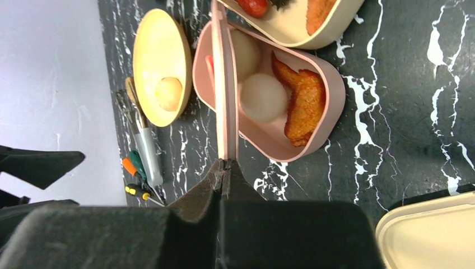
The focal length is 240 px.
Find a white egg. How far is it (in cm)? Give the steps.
Location: (262, 97)
Edges: (249, 76), (275, 119)
Size in the image = √((275 − 249)² + (119 − 76)²) = 50 px
Physical size ≈ 5.0 cm
Depth = focal length × physical size / size in the image = 240 × 5.0 / 50 = 24.0 cm
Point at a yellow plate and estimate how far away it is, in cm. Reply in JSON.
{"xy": [162, 53], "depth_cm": 44.6}
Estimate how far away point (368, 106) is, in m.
0.210
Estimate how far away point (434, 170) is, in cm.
18.2
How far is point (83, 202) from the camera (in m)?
0.710
